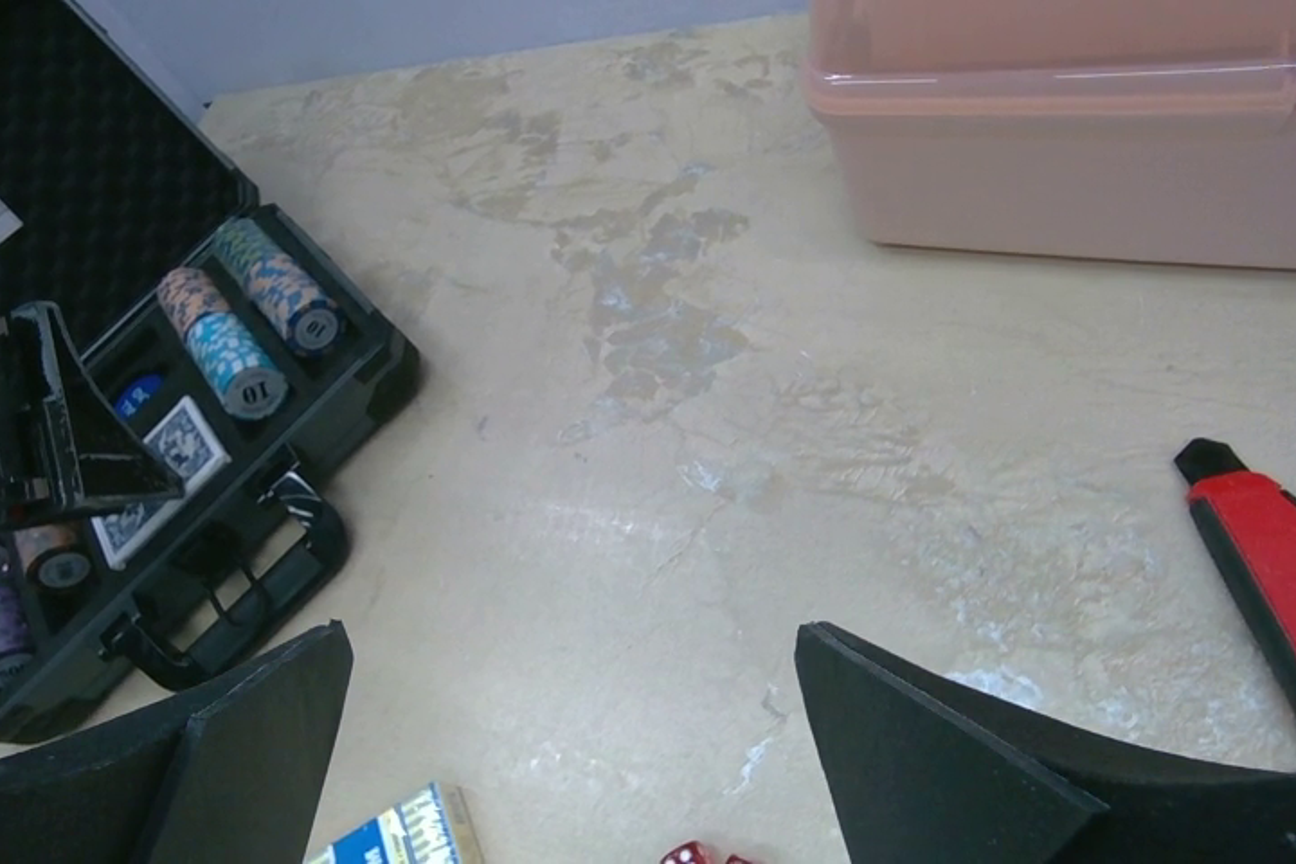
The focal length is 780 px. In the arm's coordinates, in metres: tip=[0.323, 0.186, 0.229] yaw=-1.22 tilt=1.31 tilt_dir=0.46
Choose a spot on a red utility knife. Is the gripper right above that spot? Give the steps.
Red utility knife: at (1262, 530)
Going straight down, the gripper lands at: (779, 787)
Gap right in the image: about 0.189 m
Gap up in the image: about 0.070 m
Image right, in the arm's axes = (cos(yaw), sin(yaw)) = (cos(-1.22), sin(-1.22)) = (0.344, -0.939)
Image up, in the arm's axes = (-sin(yaw), cos(yaw)) = (0.939, 0.344)
Move = gap right * image right + gap up * image up = 0.189 * (0.344, -0.939) + 0.070 * (0.939, 0.344) = (0.131, -0.153) m
Goal = tip + move = (0.323, 0.186) + (0.131, -0.153) = (0.454, 0.033) m
Distance to move = sqrt(0.131^2 + (-0.153)^2) = 0.201 m
Lined up (within 0.02 m)? 0.201 >= 0.02, so no
